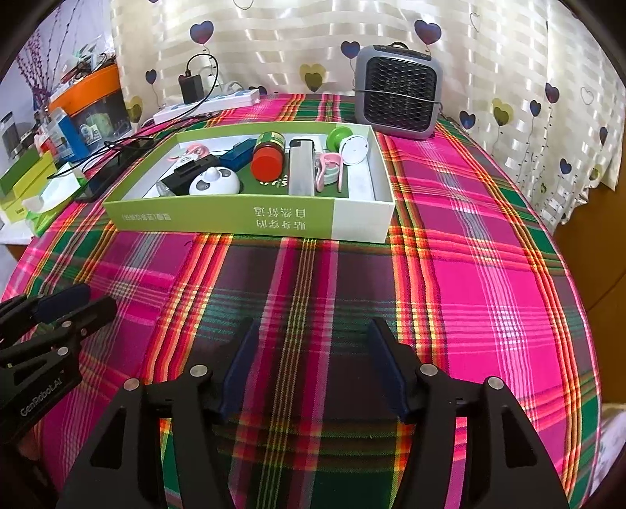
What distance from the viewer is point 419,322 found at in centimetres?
12.5

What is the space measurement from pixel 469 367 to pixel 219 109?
559mm

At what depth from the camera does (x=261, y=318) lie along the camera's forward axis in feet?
0.425

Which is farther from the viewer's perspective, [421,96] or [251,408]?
[421,96]

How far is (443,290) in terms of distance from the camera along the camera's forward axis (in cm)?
13.8

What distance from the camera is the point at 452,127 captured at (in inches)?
14.70

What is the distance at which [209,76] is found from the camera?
0.422 metres

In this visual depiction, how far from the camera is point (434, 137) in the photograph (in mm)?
310

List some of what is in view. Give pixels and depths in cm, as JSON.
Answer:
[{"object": "red-capped bottle", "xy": [268, 155], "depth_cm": 18.7}, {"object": "white panda-faced case", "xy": [214, 181], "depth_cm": 17.9}, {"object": "silver bar", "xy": [302, 168], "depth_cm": 18.5}, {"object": "grey fan heater", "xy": [399, 102], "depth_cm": 24.7}]

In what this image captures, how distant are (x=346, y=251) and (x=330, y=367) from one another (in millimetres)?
76

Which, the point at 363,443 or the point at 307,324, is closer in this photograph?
the point at 363,443

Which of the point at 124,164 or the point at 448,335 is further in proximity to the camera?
the point at 124,164

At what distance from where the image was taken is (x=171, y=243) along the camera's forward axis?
0.166 m

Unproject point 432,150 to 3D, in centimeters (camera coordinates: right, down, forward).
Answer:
(16.4, -15.2, 27.2)

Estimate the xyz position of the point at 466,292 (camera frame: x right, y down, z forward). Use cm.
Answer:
(10.4, 2.0, 13.6)

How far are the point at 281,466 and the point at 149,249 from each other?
0.176 metres

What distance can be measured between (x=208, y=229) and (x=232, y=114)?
0.337 metres

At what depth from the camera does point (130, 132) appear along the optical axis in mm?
422
